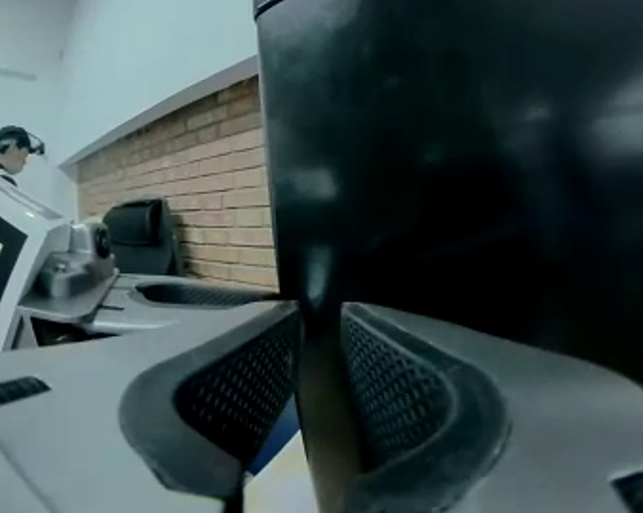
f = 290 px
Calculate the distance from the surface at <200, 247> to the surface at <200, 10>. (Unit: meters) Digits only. 0.814
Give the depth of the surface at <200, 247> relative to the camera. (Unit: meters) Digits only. 1.018
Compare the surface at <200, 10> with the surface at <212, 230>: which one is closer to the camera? surface at <200, 10>
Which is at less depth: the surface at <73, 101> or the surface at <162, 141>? surface at <162, 141>
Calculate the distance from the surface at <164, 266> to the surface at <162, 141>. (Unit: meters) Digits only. 0.551
